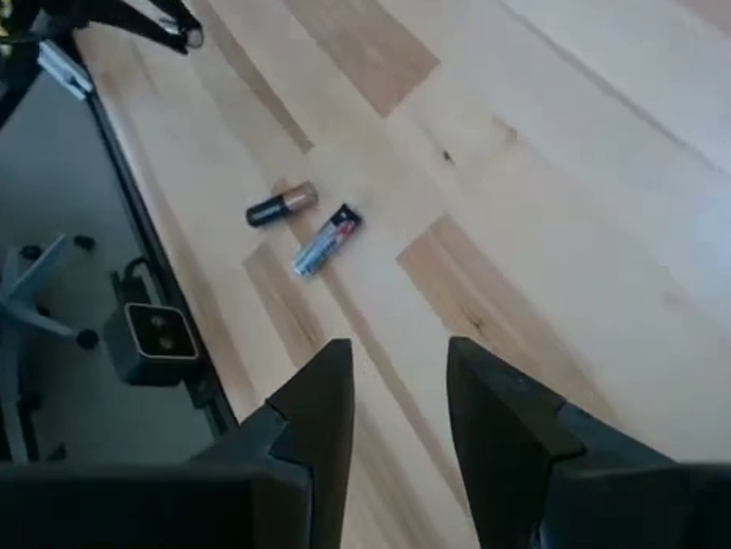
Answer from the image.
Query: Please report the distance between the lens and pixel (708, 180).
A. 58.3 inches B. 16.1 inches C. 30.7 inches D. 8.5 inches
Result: D.
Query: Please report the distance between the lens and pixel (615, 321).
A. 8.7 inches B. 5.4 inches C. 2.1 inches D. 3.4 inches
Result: A.
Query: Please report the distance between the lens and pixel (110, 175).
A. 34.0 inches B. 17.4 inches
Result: B.
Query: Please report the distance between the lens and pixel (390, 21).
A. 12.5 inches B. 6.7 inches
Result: A.
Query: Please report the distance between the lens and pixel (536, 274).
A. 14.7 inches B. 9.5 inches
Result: B.
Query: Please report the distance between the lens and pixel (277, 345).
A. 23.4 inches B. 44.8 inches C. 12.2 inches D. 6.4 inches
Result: C.
